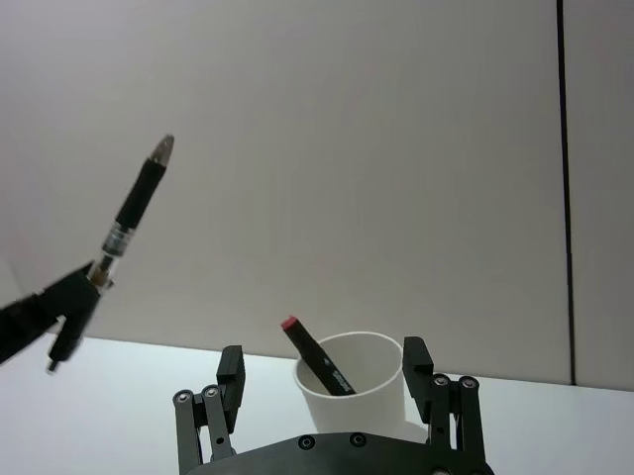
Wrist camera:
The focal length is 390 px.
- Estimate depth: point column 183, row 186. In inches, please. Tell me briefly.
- Roughly 20.6 inches from the viewpoint.
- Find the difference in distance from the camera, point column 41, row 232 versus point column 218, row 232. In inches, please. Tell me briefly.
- Point column 41, row 232 is 7.5 inches farther back.
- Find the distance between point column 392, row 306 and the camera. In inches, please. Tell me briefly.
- I'd estimate 17.7 inches.
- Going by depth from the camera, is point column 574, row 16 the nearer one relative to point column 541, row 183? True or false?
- True
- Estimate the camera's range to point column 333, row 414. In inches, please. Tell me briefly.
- 11.1 inches or so.
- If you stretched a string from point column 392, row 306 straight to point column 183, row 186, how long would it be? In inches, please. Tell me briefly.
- Best guess: 12.3 inches.
